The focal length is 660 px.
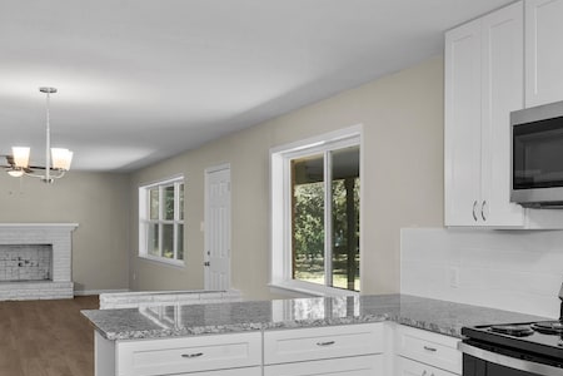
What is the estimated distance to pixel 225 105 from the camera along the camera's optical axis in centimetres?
552

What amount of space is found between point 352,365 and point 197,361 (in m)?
0.79

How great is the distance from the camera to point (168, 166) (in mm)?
9831

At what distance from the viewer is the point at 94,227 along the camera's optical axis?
492 inches

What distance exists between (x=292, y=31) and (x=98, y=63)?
1.35 meters

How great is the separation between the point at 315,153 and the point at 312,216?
1.77 ft

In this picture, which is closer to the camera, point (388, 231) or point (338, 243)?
point (388, 231)

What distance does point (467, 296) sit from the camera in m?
3.56

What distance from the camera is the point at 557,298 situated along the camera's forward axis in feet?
9.77

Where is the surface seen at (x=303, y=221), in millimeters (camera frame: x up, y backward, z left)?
(-295, -5884, -195)

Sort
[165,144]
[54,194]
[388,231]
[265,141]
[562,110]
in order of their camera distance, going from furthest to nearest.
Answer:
1. [54,194]
2. [165,144]
3. [265,141]
4. [388,231]
5. [562,110]

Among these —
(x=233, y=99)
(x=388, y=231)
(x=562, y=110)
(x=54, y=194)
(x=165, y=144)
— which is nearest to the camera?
(x=562, y=110)

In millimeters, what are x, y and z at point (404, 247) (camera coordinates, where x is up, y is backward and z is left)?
(-373, -4140, -774)

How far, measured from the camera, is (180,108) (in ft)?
18.5

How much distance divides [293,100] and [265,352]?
275 centimetres

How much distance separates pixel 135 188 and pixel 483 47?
978 centimetres

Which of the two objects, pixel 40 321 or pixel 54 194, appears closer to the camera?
pixel 40 321

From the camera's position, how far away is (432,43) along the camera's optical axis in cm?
363

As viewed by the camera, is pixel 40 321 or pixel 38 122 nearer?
pixel 38 122

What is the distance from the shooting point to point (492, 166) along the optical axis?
3.03 metres

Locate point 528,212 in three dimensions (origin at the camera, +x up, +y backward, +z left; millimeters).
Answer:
(-107, -2894, -1087)

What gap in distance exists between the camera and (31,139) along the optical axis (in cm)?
760

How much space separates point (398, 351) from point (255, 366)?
2.40 ft
